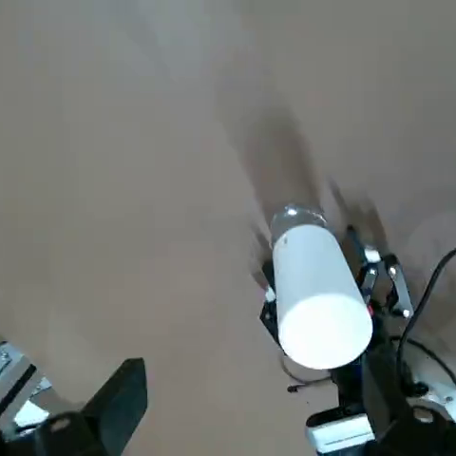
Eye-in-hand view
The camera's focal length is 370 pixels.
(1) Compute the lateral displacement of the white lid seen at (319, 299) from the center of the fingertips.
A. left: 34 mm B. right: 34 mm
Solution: B
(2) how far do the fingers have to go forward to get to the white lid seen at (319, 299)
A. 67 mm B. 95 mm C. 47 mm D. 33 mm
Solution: A
